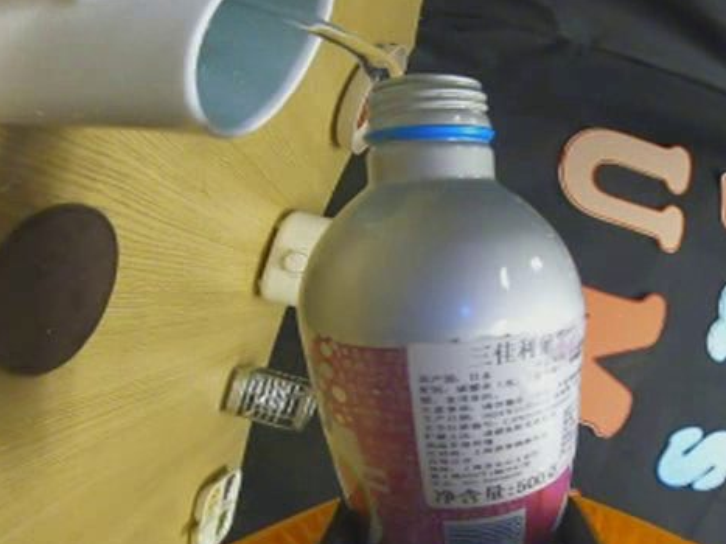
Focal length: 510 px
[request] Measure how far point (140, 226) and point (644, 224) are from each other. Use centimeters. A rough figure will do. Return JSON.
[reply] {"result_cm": 90}
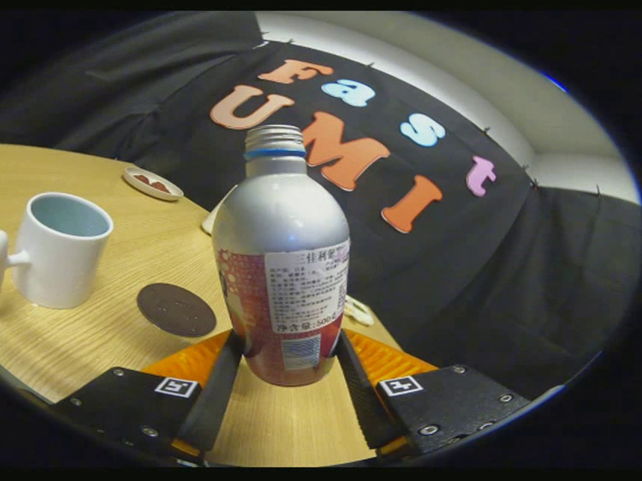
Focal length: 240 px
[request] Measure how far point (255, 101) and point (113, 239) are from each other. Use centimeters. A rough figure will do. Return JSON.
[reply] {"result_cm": 85}
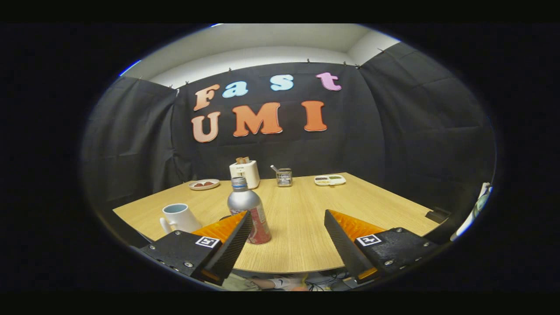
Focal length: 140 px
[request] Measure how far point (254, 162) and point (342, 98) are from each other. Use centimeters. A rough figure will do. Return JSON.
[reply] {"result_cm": 84}
